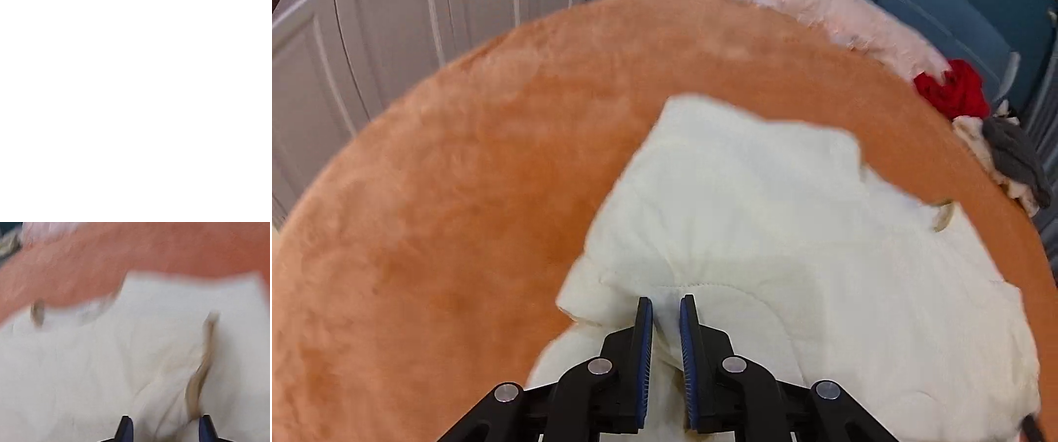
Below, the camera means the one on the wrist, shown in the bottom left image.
So how far away from us is pixel (73, 309) in this picture (inches)? Tell me briefly. Answer: Estimated at 16.0 inches.
Range to the tan-trimmed sleeve cuff seen at (200, 375) (inches)? Tell me briefly. Answer: Depth: 6.4 inches.
By what amount is pixel (76, 236) deeper than pixel (238, 282) (inches)? Tell me briefly. Answer: My estimate is 26.5 inches.
Let me know the depth of pixel (247, 332). Measure in inches. Tell me briefly. Answer: Approximately 8.4 inches.
